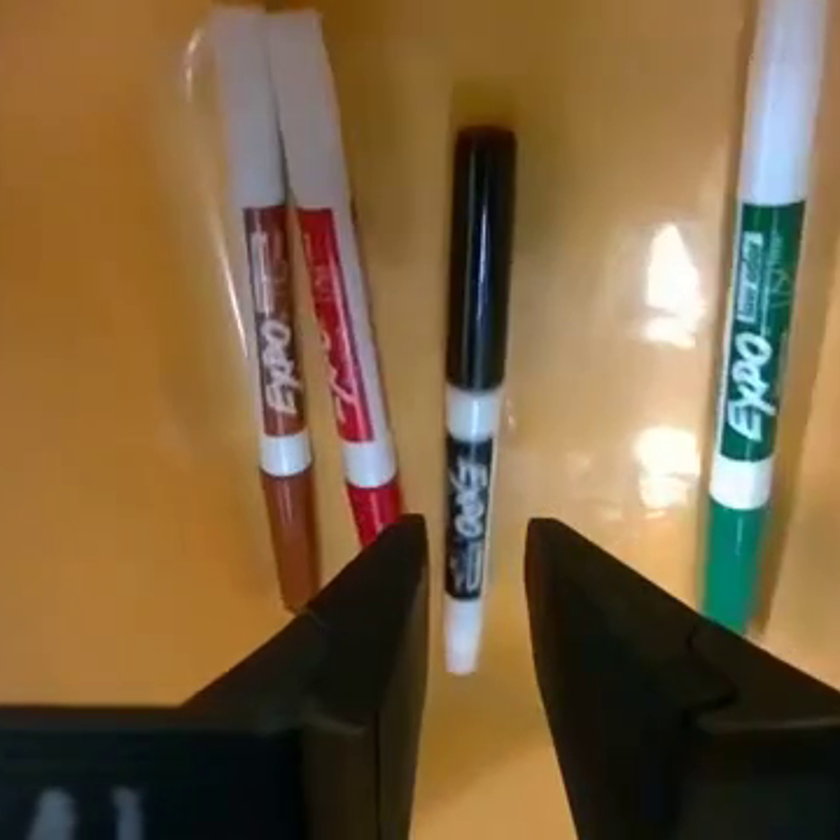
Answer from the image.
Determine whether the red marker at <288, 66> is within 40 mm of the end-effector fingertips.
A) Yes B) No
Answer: B
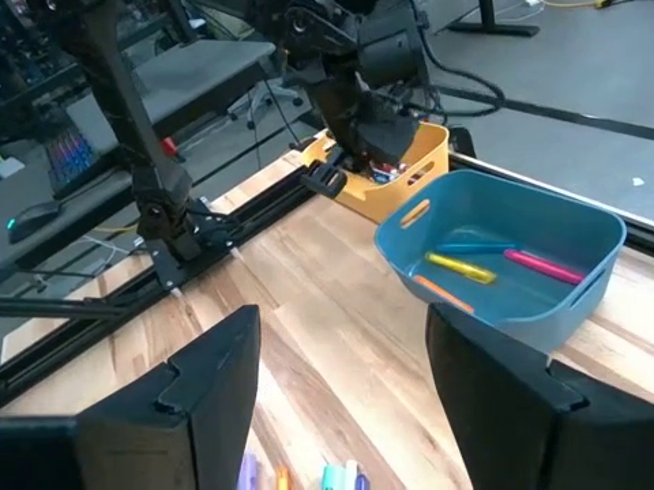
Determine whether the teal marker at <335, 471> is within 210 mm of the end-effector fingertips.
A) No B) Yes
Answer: A
